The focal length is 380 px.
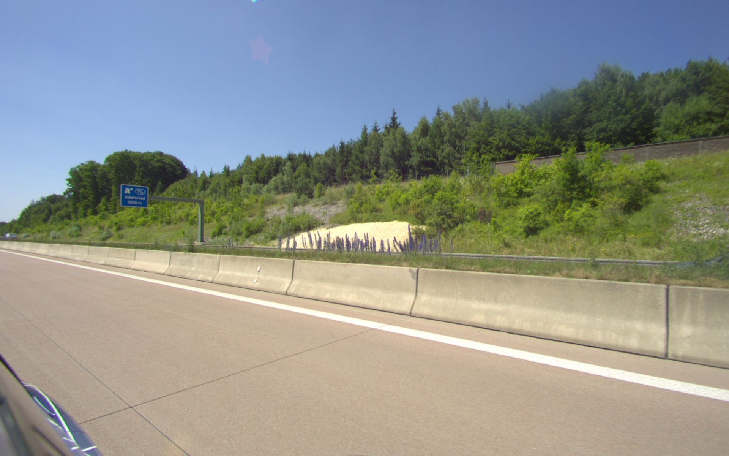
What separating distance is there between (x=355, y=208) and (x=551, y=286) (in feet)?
141

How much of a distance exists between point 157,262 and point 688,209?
3299cm

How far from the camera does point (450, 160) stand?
66716 mm

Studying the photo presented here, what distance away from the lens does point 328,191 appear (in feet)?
216

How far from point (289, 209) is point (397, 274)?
5172cm

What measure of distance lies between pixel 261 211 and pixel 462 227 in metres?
38.2

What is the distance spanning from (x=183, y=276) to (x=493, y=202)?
3205cm

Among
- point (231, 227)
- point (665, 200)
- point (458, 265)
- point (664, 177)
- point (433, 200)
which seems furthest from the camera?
point (231, 227)

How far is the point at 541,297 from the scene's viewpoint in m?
5.37

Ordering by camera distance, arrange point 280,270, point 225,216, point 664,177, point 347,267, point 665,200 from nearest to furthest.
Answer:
point 347,267 → point 280,270 → point 665,200 → point 664,177 → point 225,216

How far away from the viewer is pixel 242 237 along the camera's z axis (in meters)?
55.8

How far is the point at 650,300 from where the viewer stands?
4.57m

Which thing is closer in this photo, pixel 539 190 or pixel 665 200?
pixel 665 200

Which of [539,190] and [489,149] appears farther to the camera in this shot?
[489,149]

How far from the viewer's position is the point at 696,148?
3617 centimetres

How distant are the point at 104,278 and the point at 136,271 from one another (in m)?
2.31

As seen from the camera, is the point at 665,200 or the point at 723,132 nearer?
the point at 665,200

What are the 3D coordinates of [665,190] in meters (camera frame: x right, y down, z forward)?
(24.09, -2.74, 29.82)

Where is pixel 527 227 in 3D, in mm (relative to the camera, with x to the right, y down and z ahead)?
(12958, 53, 29141)

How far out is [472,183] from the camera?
40.7 m

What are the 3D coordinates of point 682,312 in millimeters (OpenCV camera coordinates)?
(3735, 967, 4375)

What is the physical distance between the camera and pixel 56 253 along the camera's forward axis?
25361mm

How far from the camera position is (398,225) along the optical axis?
40.8 m
